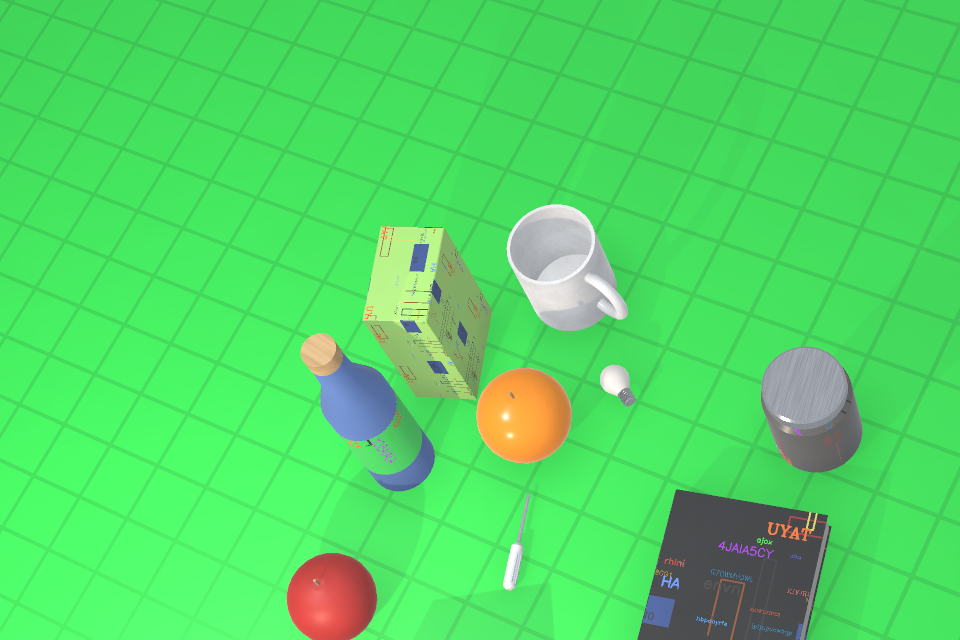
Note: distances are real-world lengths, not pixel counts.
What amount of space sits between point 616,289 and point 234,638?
0.460 meters

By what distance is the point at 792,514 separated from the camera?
1.734 m

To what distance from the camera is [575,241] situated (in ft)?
6.233

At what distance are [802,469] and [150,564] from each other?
23.27 inches

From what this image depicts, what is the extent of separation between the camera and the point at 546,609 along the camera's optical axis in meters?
1.782

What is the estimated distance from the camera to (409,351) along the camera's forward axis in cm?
181.2

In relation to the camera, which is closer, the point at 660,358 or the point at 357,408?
the point at 357,408

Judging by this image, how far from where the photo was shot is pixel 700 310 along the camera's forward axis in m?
1.869

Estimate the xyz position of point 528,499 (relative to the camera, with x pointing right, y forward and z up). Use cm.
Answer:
(4.2, 182.4, -15.5)

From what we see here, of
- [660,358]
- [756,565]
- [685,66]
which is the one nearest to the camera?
[756,565]

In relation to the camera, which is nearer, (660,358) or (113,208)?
(660,358)

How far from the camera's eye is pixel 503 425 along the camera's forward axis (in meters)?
1.791

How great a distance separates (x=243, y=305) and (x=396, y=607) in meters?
0.352

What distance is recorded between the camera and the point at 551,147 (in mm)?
1986

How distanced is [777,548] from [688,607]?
0.087 meters

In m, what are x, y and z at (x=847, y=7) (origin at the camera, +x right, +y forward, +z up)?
(0.343, 1.968, 0.292)

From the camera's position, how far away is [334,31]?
2.115m
